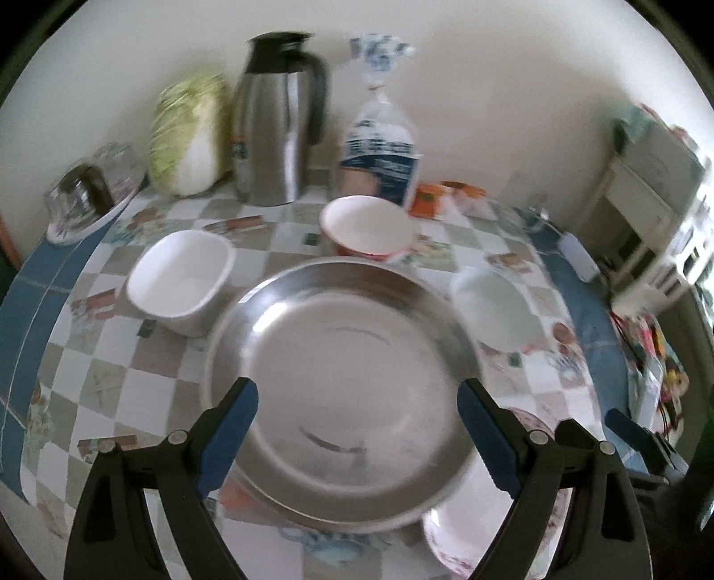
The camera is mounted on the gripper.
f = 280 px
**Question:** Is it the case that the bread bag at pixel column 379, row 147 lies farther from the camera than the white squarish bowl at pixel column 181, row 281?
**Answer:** yes

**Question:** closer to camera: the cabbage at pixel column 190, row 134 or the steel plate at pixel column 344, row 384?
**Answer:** the steel plate

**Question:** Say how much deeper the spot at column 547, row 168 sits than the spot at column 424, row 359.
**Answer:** approx. 214 mm

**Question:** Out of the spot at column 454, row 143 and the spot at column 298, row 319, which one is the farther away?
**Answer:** the spot at column 454, row 143

